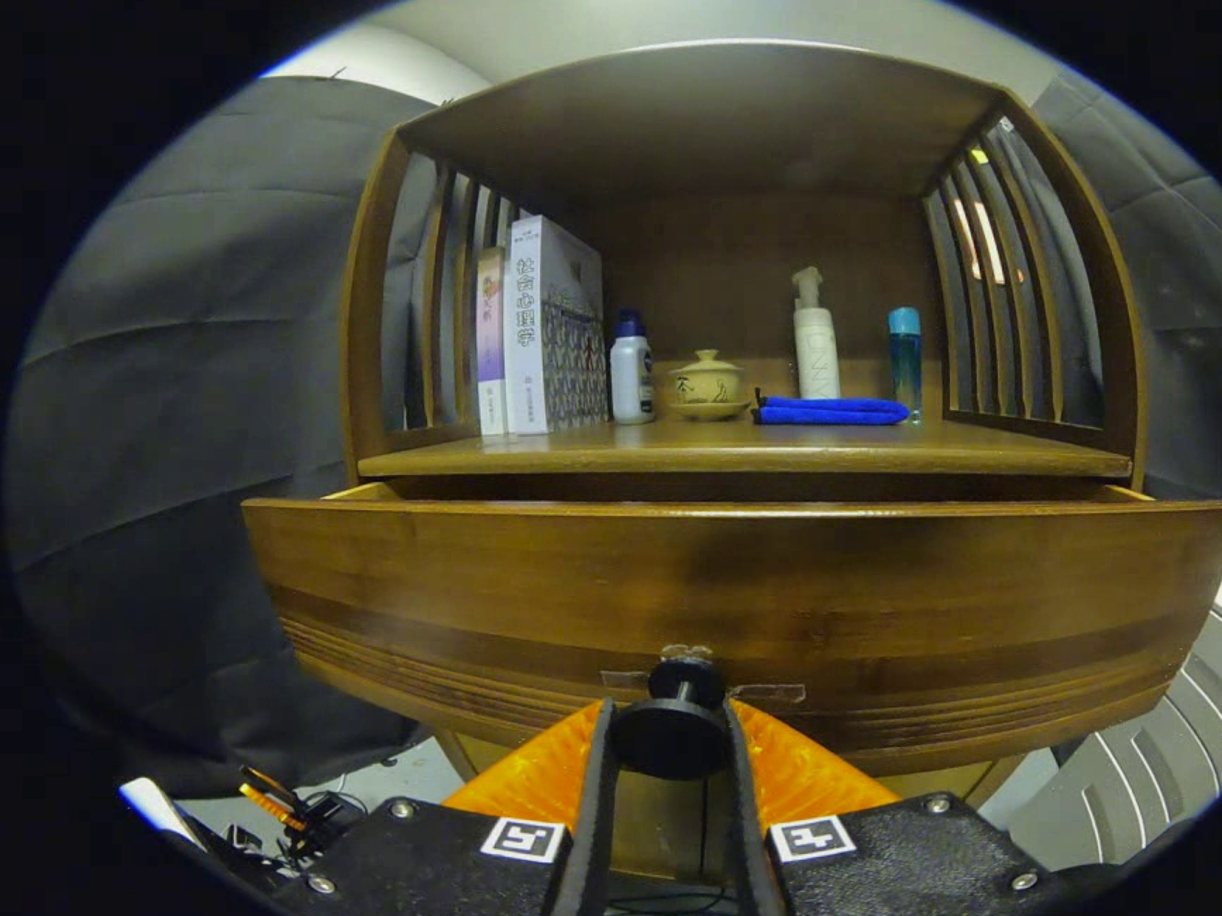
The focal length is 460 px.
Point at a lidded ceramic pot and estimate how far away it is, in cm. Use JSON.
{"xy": [705, 386], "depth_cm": 44.7}
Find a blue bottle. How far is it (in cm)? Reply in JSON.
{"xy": [904, 358], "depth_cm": 42.1}
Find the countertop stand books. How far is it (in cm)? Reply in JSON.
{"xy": [540, 324], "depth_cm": 37.7}
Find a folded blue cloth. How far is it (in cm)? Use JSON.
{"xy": [829, 412], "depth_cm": 38.7}
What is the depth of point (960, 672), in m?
0.147
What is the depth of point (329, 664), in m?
0.212
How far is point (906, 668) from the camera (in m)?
0.151
